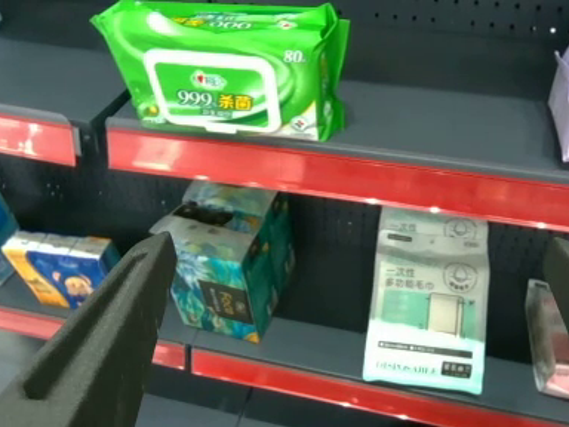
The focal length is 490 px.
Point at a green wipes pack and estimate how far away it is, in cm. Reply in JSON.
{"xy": [230, 67], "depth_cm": 39.0}
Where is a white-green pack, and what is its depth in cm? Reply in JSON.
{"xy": [424, 350], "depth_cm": 69.9}
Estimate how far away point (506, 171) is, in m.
0.417
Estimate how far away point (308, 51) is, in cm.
37.8
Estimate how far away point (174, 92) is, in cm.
41.6
